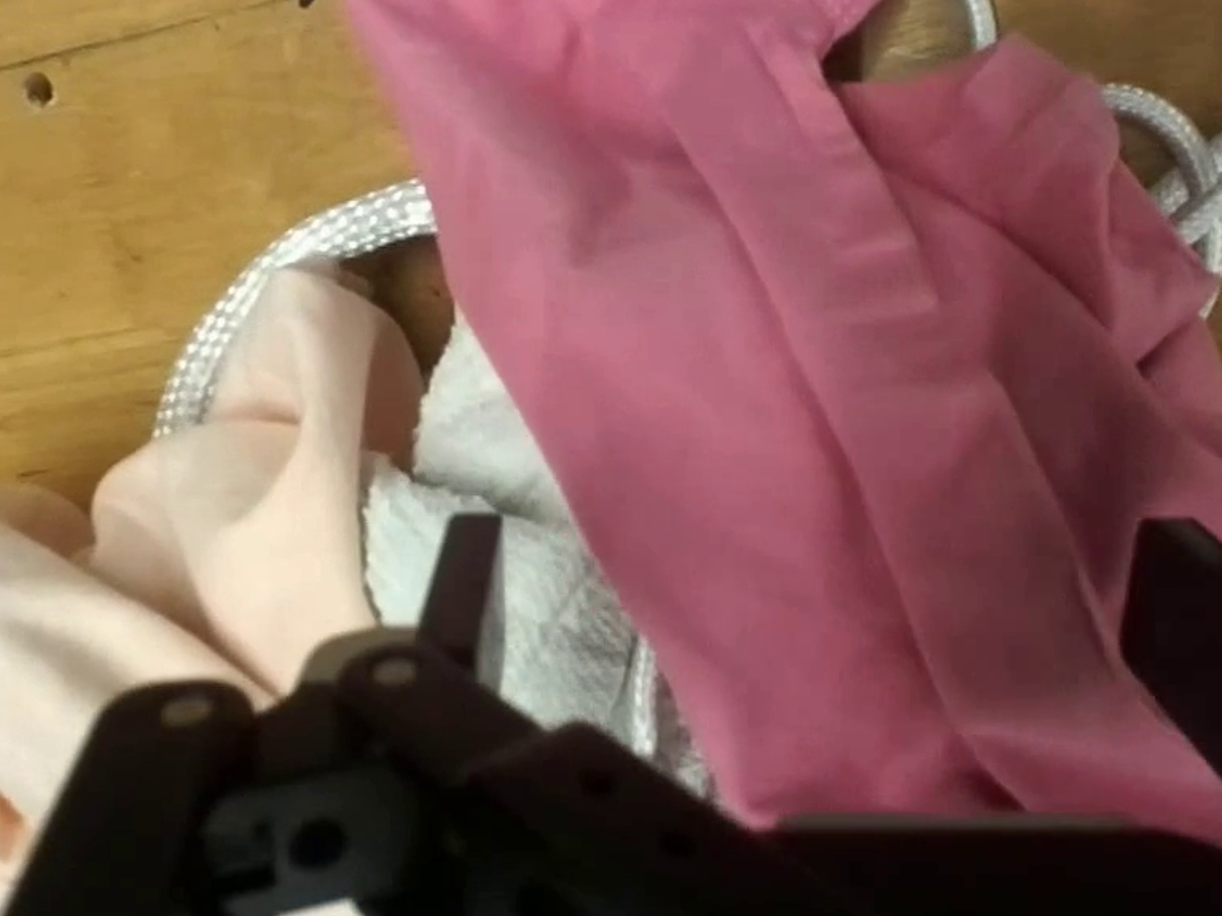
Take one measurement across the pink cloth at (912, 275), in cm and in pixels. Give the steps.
True size ~ 11.5 cm
Opposite edges: (554, 469), (1122, 163)
Size in pixels = sqrt((1122 - 554)**2 + (469 - 163)**2) = 645 px
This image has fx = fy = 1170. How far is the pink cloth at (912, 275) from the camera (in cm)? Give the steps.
Distance = focal length * true size / size in pixels = 1170 * 11.5 / 645 = 20.9 cm
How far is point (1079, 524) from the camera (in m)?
0.186
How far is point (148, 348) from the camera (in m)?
0.331
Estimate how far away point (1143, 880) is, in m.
0.090
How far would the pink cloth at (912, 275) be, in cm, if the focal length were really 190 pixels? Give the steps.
Distance = focal length * true size / size in pixels = 190 * 11.5 / 645 = 3.4 cm
